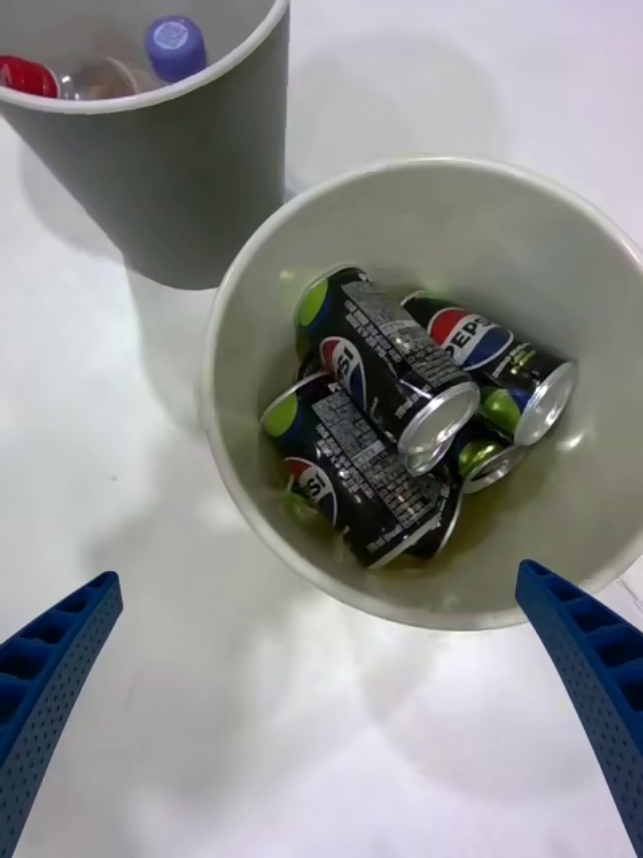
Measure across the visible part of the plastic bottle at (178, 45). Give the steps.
Real size: about 4.1 cm
Edge pixels: (149, 58), (202, 36)
Apparent size = sqrt((202 - 149)^2 + (58 - 36)^2) = 57 px
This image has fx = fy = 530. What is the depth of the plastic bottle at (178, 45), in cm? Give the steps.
Depth = focal length * real size / apparent size = 530 * 4.1 / 57 = 38.1 cm
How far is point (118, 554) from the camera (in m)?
0.420
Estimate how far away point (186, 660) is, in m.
0.402
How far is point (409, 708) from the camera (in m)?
0.399
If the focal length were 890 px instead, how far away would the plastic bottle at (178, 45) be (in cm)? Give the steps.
Depth = focal length * real size / apparent size = 890 * 4.1 / 57 = 64.0 cm
